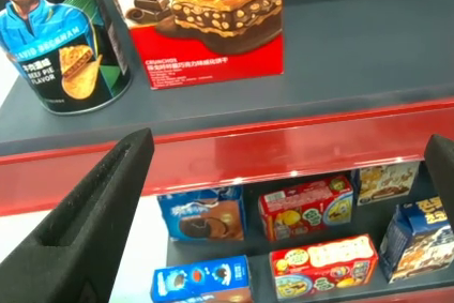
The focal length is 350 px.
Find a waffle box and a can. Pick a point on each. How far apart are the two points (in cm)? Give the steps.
Waffle box: at (202, 11), depth ≈ 21.1 cm
Can: at (33, 4), depth ≈ 19.2 cm
Offset across the image ≈ 9.0 cm
Depth offset = 21.1 − 19.2 = 1.9 cm
Straight-line distance = √(offset across the image² + depth offset²) = √(9.0² + 1.9²) = 9.2 cm
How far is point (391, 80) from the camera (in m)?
0.23
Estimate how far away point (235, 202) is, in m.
0.56
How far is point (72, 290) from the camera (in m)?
0.07
